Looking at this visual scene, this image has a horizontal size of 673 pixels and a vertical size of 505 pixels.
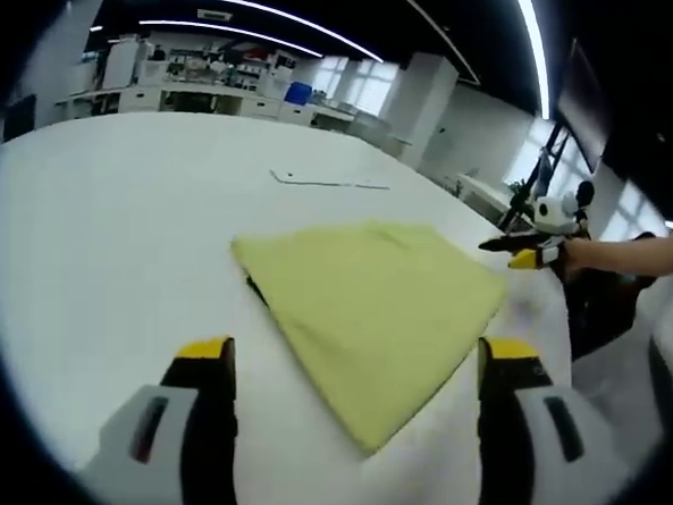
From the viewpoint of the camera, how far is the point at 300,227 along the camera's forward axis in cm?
29.9

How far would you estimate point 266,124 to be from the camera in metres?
0.758

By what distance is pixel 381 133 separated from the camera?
8.376 feet

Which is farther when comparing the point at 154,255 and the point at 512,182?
the point at 512,182

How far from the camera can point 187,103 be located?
215.1 cm

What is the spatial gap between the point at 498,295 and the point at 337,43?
704.8cm

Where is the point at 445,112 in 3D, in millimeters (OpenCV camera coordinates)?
(2456, -3189, 4393)

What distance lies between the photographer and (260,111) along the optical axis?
193.1 centimetres

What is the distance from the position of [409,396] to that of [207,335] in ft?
0.516

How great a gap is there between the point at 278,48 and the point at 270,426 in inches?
301.03

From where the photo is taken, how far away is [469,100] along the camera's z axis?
3.913 m

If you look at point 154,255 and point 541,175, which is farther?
point 541,175

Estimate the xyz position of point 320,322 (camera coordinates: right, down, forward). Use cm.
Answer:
(-1.3, 5.8, 19.1)

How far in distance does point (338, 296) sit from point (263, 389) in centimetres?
11.3

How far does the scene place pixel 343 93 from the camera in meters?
5.512

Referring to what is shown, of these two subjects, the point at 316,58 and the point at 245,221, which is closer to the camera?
the point at 245,221

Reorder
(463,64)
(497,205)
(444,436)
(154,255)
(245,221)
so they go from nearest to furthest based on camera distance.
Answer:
(444,436), (154,255), (245,221), (497,205), (463,64)

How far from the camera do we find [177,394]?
59mm

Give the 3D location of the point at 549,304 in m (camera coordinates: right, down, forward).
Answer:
(0.510, 0.137, 0.396)

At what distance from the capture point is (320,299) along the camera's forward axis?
212 millimetres

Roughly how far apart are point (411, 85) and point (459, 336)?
4.964 meters

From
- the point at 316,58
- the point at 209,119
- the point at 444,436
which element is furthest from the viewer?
the point at 316,58
